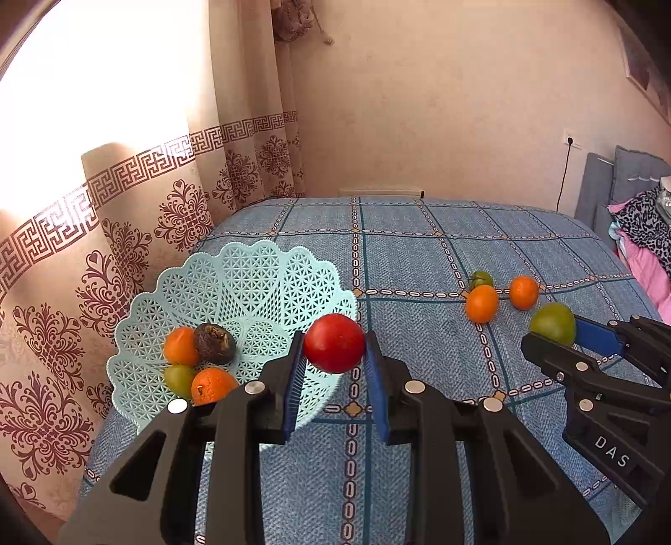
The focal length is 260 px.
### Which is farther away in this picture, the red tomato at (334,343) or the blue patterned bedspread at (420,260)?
The blue patterned bedspread is farther.

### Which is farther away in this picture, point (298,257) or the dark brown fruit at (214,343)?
Point (298,257) is farther.

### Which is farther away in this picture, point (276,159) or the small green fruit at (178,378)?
Point (276,159) is farther.

